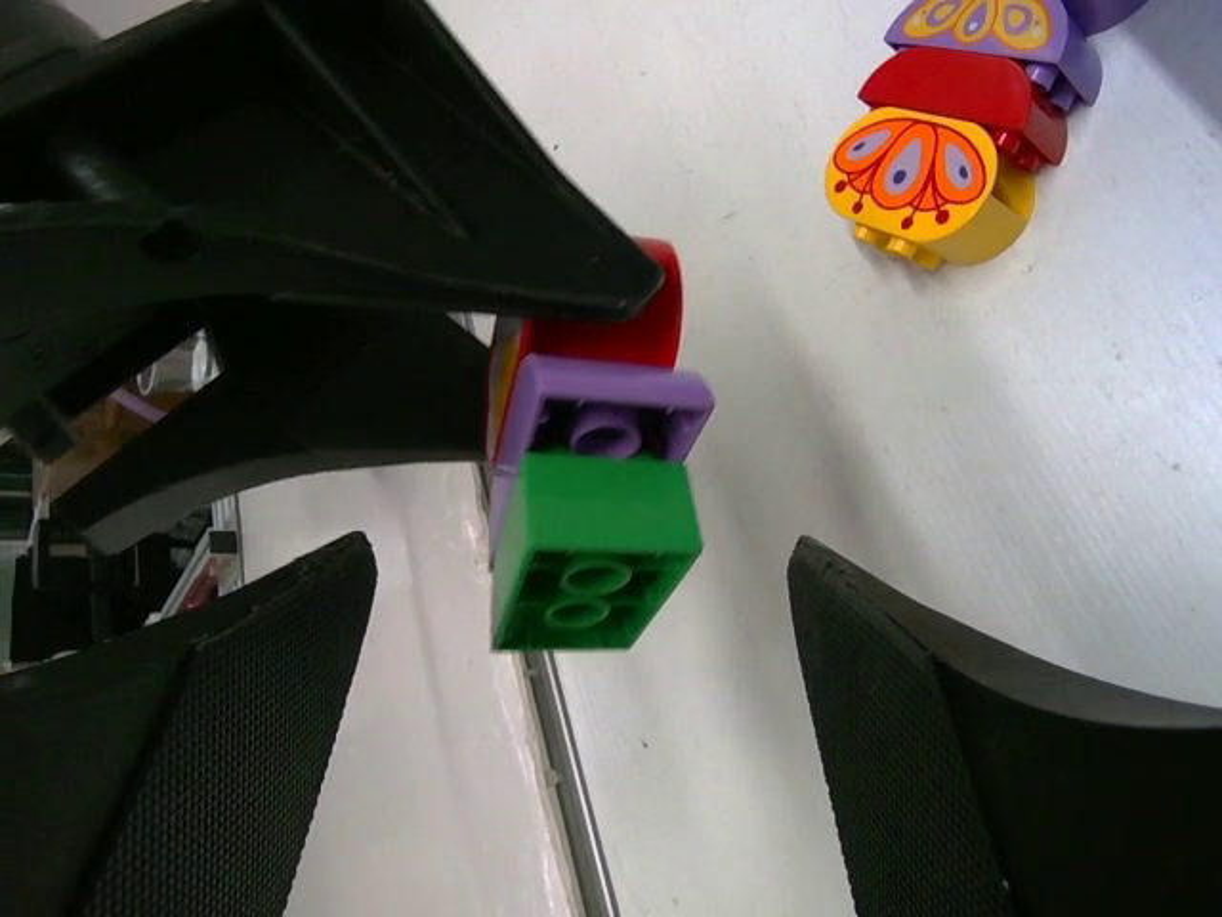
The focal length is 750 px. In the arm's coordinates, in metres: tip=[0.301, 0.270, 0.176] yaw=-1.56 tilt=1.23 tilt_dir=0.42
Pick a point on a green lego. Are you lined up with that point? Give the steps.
Green lego: pixel (592, 545)
Where the gripper would land if lowered straight down: (579, 552)
Gap right in the image ≈ 0.018 m
Gap up in the image ≈ 0.001 m
Image right, in the arm's axes = (cos(yaw), sin(yaw)) = (cos(-1.56), sin(-1.56)) = (0.011, -1.000)
Image up, in the arm's axes = (-sin(yaw), cos(yaw)) = (1.000, 0.011)
Move = gap right × image right + gap up × image up = 0.018 × (0.011, -1.000) + 0.001 × (1.000, 0.011) = (0.001, -0.018) m
Goal = tip + move = (0.301, 0.270) + (0.001, -0.018) = (0.302, 0.252) m
Distance to move = √(0.001² + (-0.018)²) = 0.018 m
Lined up (within 0.02 m)? 0.018 < 0.02, so yes
